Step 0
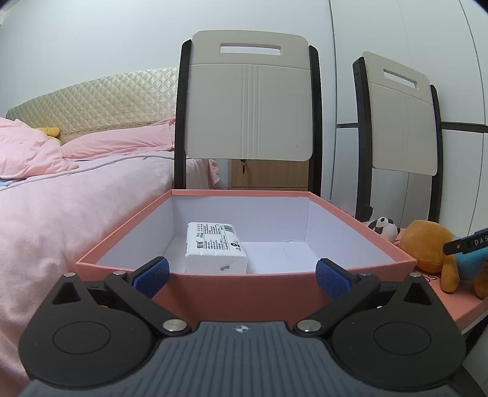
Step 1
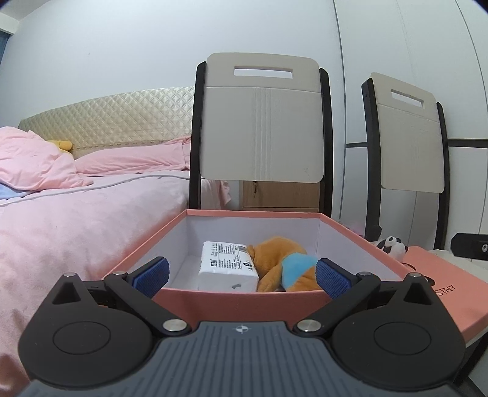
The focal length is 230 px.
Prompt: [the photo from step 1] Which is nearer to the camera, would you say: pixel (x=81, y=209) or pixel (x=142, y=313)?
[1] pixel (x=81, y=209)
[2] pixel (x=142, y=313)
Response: [2] pixel (x=142, y=313)

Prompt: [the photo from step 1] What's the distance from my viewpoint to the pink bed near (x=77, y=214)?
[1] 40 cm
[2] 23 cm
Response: [2] 23 cm

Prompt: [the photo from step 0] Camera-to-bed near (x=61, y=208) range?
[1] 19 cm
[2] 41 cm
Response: [1] 19 cm

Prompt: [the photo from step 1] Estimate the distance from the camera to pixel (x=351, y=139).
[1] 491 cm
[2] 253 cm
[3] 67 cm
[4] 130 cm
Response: [4] 130 cm

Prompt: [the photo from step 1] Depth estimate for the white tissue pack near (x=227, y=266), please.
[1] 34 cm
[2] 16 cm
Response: [1] 34 cm

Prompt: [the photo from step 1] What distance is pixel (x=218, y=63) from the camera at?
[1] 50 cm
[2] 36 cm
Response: [1] 50 cm

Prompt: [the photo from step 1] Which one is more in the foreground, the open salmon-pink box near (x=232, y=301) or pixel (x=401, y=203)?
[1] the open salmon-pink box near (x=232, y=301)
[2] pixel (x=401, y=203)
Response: [1] the open salmon-pink box near (x=232, y=301)

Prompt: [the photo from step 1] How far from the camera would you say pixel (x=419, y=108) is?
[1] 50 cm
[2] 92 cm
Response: [1] 50 cm

